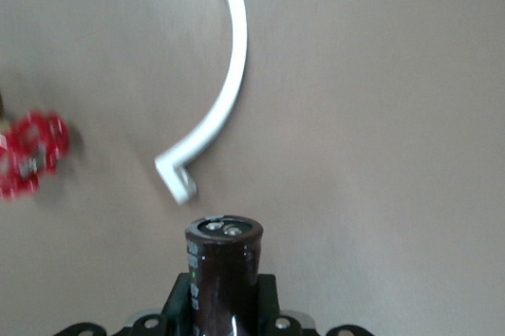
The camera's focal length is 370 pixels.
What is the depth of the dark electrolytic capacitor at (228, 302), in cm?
14.1
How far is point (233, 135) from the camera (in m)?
0.224
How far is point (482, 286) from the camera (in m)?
0.249
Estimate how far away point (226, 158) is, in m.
0.226
